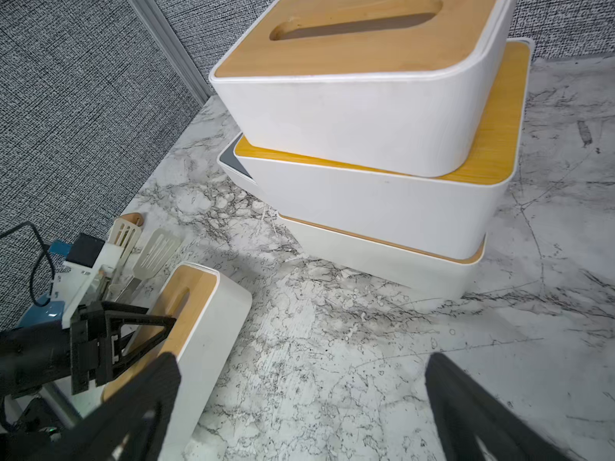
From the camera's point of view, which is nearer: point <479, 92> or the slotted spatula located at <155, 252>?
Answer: point <479, 92>
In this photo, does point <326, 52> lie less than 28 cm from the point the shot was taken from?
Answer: yes
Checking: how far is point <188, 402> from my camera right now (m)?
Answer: 0.298
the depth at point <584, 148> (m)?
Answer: 0.328
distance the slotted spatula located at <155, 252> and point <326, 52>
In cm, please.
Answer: 48.4
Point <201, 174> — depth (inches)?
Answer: 23.5
